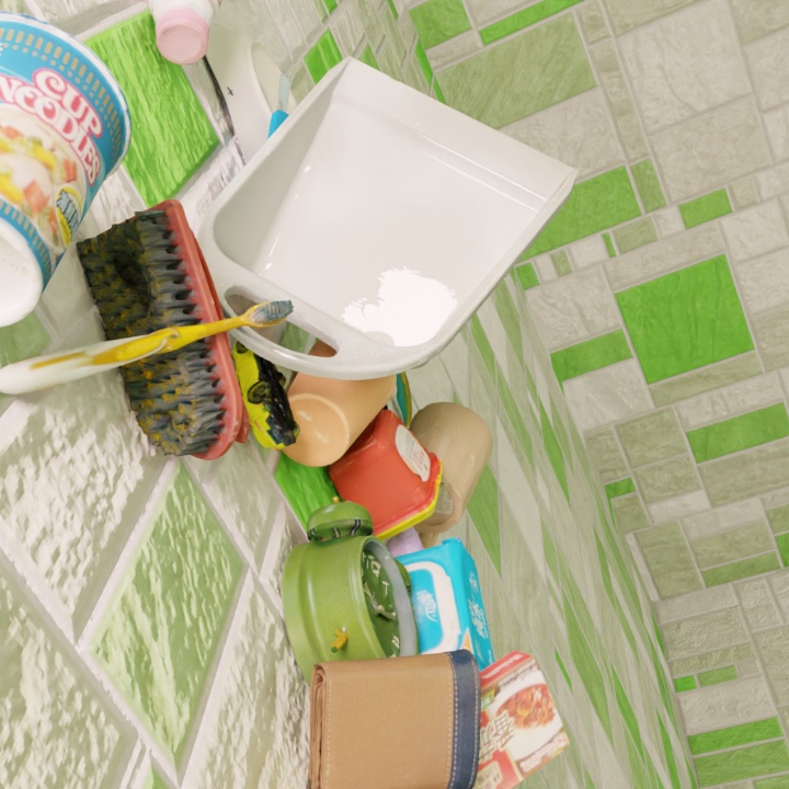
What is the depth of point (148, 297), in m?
0.54
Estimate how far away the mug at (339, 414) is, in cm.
78.4
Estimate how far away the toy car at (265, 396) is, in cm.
70.4
